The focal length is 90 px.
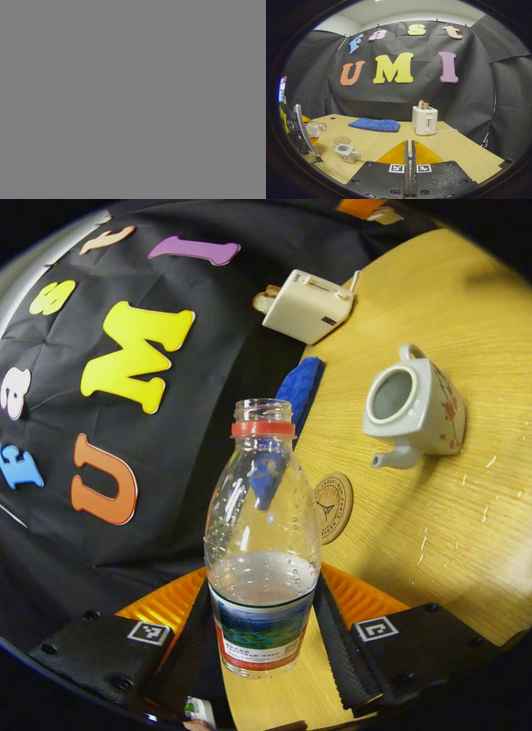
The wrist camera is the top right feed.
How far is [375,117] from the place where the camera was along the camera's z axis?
0.856 metres

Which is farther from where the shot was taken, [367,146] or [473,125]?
[473,125]

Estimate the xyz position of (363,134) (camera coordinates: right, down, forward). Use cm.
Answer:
(-21.0, 22.6, 46.6)

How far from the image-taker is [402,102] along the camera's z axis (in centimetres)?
77.2

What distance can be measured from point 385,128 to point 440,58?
2.529 feet

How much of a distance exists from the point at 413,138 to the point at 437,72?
594 millimetres

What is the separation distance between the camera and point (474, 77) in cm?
57.1

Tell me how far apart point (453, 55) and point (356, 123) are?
1.025 metres

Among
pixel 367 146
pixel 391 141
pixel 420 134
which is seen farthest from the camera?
pixel 420 134

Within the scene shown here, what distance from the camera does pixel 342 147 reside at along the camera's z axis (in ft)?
0.695

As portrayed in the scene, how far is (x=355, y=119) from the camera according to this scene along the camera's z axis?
0.782m

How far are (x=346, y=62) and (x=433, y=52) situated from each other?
1.017 metres

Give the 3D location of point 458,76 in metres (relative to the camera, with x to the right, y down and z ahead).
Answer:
(0.487, -0.238, 0.625)

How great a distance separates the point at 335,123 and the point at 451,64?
1134 mm

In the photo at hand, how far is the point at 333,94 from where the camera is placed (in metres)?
0.979

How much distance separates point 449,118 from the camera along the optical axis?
678 millimetres

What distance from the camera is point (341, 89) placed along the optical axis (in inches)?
36.66

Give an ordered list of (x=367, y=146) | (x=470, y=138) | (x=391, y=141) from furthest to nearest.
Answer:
(x=470, y=138), (x=391, y=141), (x=367, y=146)

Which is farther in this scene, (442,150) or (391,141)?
(391,141)

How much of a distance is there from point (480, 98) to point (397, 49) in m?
0.932

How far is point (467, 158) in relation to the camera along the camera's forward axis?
0.190 metres

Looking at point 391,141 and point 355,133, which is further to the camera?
point 355,133

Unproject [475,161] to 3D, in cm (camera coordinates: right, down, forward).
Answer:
(25.9, 24.0, 15.1)
